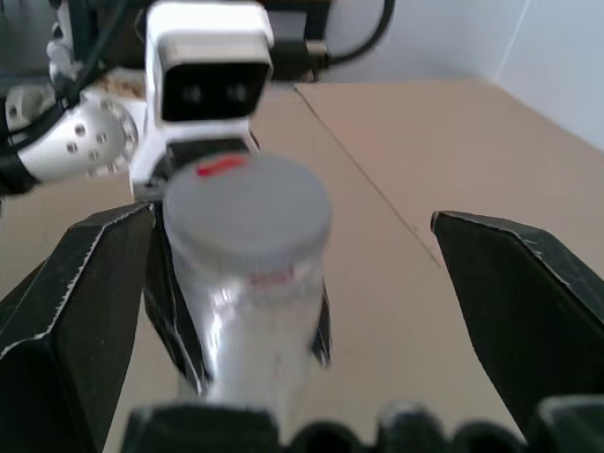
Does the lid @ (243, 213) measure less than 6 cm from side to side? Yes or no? yes
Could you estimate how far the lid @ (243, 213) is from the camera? 127 mm
